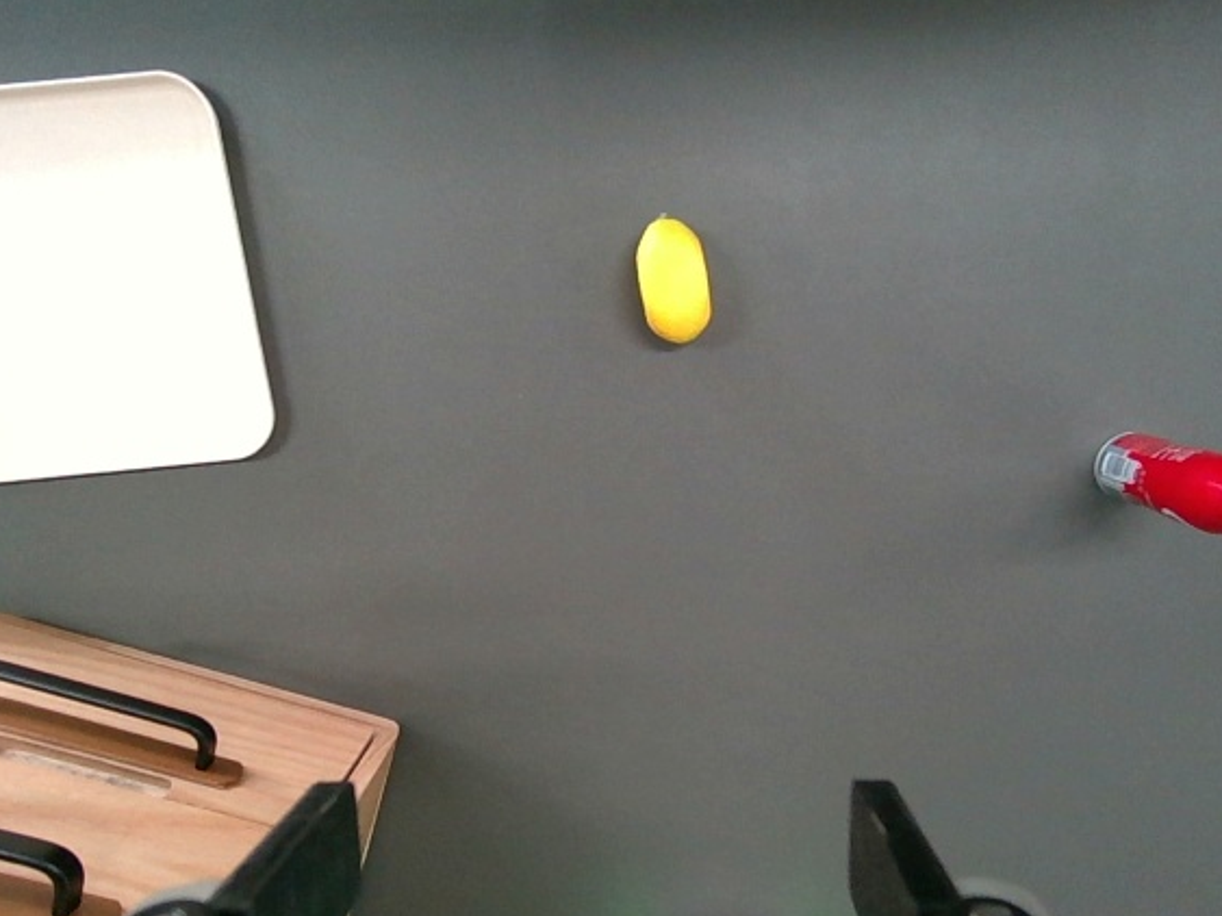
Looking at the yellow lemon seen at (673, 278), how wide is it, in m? About 0.051 m.
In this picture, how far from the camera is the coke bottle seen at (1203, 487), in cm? About 52.0 cm.
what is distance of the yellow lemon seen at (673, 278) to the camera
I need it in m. About 0.552 m.
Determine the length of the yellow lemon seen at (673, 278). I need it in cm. About 8.6 cm.
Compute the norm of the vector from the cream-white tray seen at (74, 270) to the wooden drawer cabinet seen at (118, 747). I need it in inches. About 13.0 in.
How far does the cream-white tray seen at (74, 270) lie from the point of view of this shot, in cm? About 57.8 cm.
